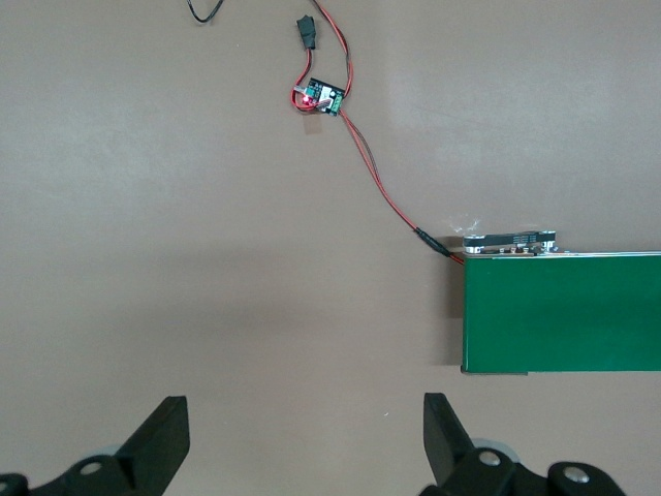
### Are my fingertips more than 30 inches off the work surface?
No.

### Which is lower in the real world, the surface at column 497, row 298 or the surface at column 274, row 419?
The surface at column 274, row 419.

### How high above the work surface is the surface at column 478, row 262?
2.6 inches.

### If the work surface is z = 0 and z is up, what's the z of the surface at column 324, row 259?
0.0 inches.

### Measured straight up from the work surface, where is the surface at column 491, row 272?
2.7 inches.

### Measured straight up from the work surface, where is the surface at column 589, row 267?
2.8 inches.

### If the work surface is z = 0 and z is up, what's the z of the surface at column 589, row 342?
2.8 inches.

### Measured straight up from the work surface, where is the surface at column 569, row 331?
2.8 inches.

